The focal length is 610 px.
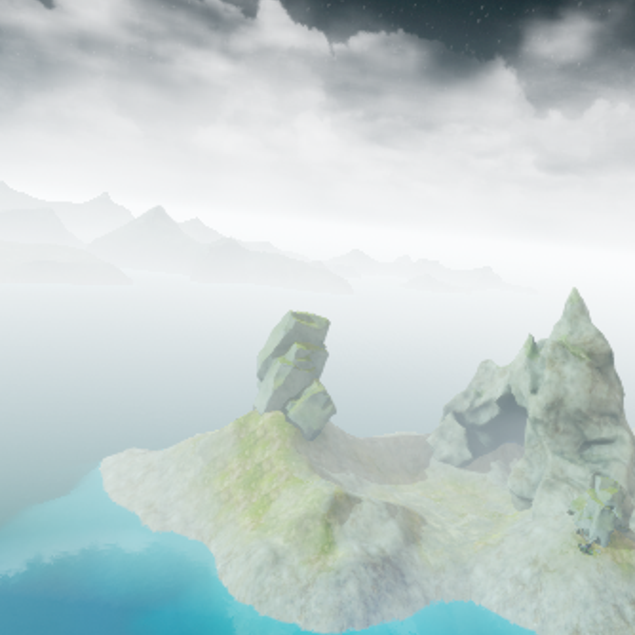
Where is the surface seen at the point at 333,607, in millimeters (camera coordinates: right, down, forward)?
(2068, 29631, 61020)

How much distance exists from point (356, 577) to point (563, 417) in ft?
109

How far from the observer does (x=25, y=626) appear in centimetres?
7060

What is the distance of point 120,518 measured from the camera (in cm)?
8264

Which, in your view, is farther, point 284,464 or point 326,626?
point 284,464

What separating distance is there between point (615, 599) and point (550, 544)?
28.2ft

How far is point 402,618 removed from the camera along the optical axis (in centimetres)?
6147

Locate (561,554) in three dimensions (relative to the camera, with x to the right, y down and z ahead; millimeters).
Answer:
(27518, 26927, 63948)

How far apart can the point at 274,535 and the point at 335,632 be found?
13257 mm

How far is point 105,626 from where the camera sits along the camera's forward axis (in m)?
67.9

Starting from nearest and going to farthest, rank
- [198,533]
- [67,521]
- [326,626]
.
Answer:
[326,626] → [198,533] → [67,521]

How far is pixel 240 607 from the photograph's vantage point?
6395 centimetres

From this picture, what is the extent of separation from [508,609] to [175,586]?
37.8m

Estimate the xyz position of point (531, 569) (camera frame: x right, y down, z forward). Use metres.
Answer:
(23.93, 28.37, 63.85)

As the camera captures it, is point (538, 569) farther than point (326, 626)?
Yes

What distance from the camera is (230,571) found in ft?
223

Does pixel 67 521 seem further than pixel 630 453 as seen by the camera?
Yes

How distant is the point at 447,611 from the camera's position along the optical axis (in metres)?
63.7

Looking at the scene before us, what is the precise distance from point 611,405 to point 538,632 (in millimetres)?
30180

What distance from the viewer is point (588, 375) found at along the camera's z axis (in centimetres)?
7433

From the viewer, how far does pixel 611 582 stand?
60.8 meters

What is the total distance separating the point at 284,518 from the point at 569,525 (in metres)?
33.2

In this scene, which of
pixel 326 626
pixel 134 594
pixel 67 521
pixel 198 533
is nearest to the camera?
pixel 326 626
